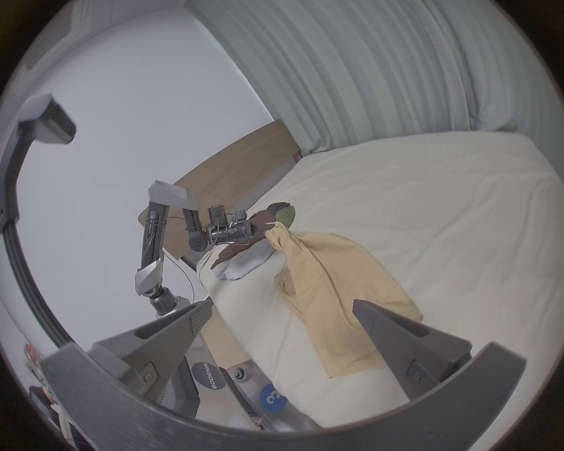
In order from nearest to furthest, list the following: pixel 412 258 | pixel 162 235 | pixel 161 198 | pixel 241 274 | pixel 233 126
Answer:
pixel 412 258, pixel 161 198, pixel 162 235, pixel 241 274, pixel 233 126

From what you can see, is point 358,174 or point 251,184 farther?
point 251,184

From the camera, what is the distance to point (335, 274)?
1.112ft

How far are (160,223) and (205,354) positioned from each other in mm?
378

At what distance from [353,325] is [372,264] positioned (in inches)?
5.07

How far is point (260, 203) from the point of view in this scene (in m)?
1.108

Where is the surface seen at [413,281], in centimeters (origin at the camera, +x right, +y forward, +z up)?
(29.5, 26.3, -12.5)

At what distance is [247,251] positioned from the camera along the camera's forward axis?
0.670m

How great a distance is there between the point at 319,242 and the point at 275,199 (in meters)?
0.676

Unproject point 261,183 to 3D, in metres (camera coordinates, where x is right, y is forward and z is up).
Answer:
(-0.176, 1.309, 0.373)

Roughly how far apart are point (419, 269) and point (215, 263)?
0.782 metres

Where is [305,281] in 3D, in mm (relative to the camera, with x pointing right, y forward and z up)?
(59, 365, -138)

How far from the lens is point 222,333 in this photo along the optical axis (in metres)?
0.976

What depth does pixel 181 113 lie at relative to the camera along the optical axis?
34.60 inches

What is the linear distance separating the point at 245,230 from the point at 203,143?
3.267 feet

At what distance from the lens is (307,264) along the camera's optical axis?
0.383 meters

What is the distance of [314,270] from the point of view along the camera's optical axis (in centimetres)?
36.9

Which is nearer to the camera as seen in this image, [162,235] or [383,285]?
[383,285]

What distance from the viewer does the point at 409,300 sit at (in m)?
0.208

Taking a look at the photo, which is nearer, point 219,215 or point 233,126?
point 219,215

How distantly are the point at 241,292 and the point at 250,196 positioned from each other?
87.7 cm

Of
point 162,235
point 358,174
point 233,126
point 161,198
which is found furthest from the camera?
point 233,126

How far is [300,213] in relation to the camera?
745mm
